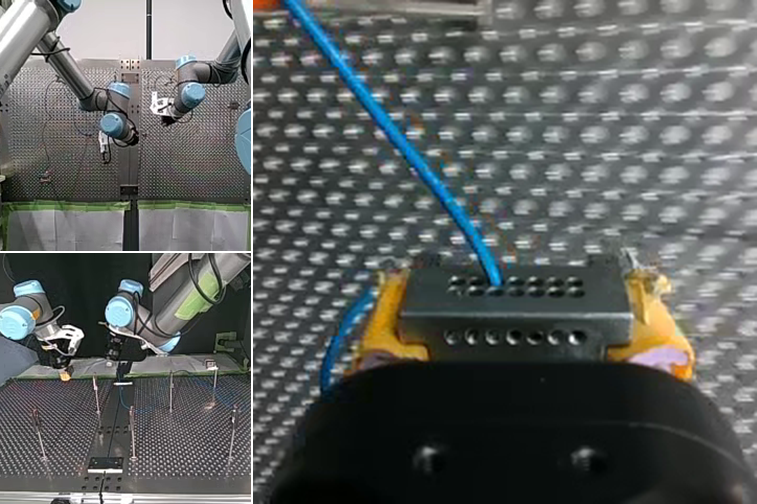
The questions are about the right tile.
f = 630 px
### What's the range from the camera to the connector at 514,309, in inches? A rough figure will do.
5 inches

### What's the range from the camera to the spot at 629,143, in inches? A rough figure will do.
14 inches

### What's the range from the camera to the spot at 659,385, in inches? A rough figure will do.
3 inches

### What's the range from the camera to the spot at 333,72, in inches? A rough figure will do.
15 inches

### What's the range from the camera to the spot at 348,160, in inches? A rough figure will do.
16 inches

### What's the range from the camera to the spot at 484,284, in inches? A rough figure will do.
5 inches

